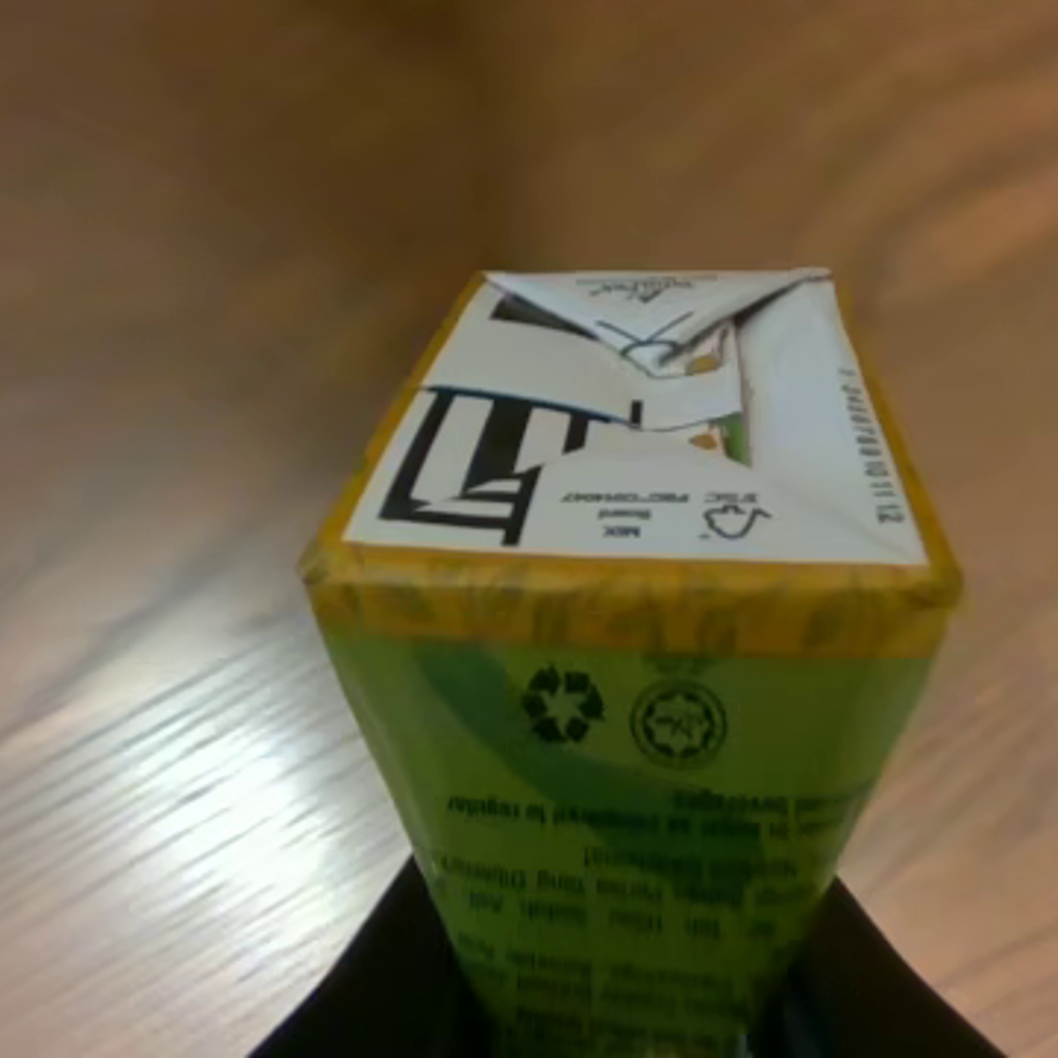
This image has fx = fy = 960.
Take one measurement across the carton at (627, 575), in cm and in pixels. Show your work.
Real span: about 6.3 cm
Edge pixels: (499, 275), (790, 956)
Apparent span = sqrt((790 - 499)^2 + (956 - 275)^2) = 741 px
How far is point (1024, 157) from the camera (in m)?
0.22
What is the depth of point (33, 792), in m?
0.21
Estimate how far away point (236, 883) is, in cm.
22.6
